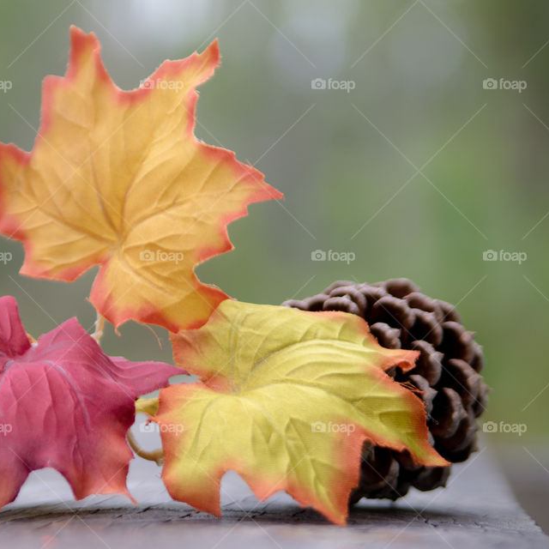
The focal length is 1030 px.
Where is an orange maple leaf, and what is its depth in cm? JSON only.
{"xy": [124, 189], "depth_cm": 27.7}
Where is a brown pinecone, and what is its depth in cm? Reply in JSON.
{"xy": [428, 377], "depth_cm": 27.4}
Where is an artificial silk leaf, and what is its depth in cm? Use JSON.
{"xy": [5, 401], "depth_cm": 24.5}
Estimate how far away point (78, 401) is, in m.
0.248
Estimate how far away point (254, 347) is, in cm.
27.2
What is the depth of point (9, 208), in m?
0.279
